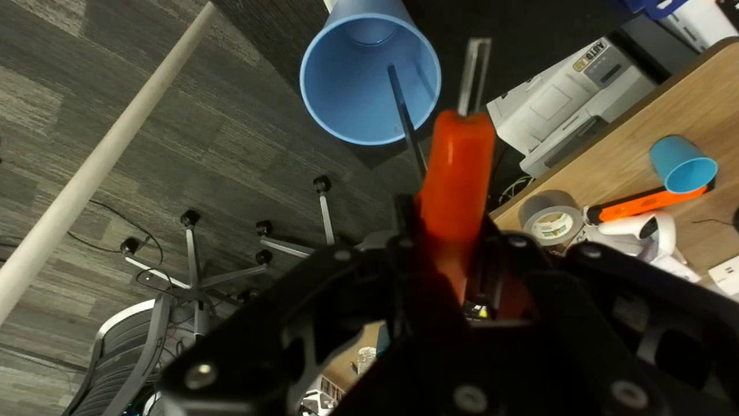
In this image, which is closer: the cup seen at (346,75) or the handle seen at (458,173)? the handle
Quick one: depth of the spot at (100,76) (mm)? ~1272 mm
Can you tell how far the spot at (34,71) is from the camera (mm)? ~1256 mm
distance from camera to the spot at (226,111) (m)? ~1.352 m
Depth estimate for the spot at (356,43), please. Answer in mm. ~343 mm
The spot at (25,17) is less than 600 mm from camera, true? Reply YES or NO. NO
